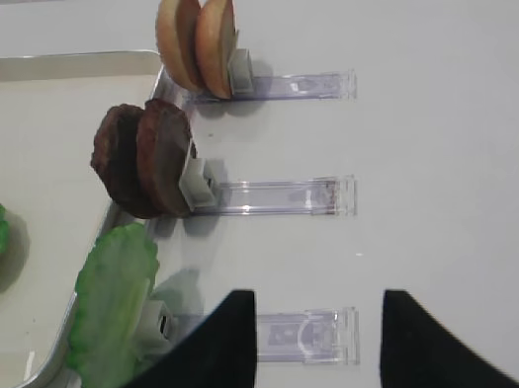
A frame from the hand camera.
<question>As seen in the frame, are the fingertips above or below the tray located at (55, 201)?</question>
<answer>Below</answer>
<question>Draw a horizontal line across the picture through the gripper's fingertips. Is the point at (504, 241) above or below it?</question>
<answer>Above</answer>
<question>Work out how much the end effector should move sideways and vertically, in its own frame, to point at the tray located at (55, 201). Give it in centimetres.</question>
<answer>23.2 centimetres to the left; 7.5 centimetres down</answer>
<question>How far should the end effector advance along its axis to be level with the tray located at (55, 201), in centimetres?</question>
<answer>Roughly 30.6 centimetres</answer>
